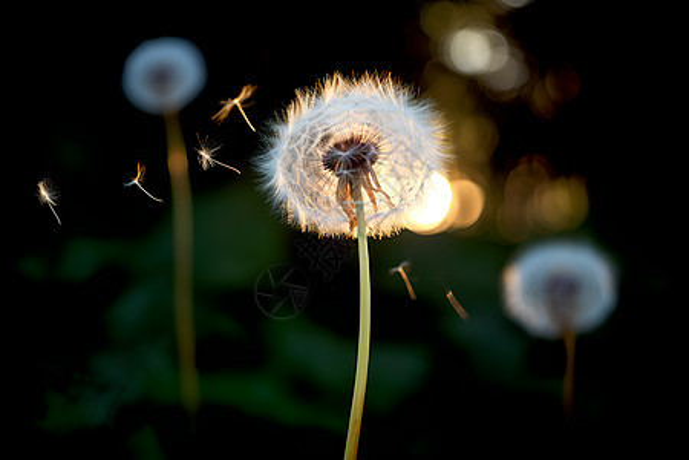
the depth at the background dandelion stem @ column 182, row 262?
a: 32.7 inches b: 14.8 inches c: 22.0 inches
b
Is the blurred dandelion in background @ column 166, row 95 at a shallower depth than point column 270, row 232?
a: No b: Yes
b
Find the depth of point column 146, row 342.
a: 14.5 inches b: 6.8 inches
a
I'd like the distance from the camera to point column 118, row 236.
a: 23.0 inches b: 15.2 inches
b
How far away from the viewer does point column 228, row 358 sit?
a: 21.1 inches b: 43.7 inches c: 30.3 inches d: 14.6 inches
d
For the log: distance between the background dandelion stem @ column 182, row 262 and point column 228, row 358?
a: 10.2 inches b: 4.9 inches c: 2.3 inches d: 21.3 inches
c
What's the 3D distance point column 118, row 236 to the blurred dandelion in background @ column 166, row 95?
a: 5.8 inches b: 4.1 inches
b
